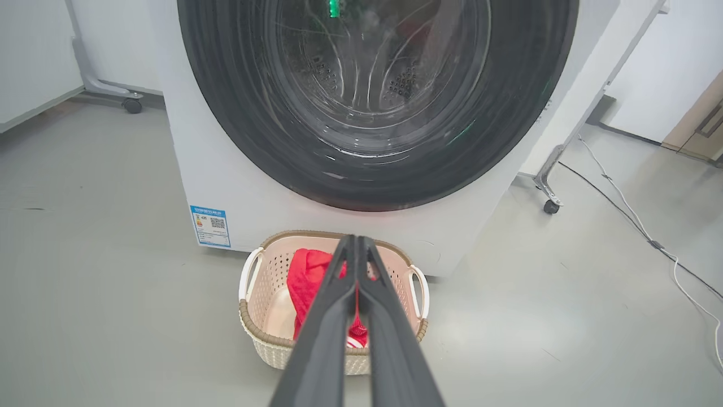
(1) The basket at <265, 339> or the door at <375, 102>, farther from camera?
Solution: The door
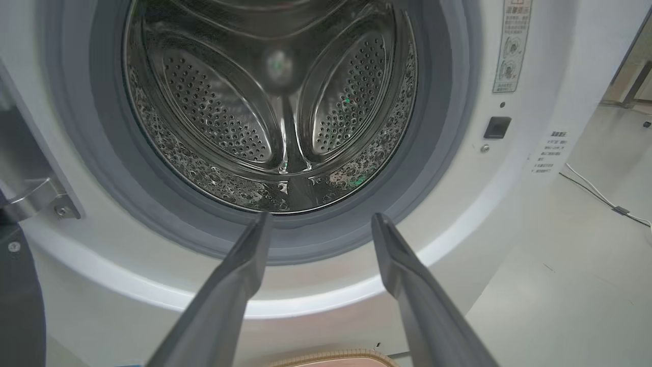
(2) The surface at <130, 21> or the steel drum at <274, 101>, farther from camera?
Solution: The steel drum at <274, 101>
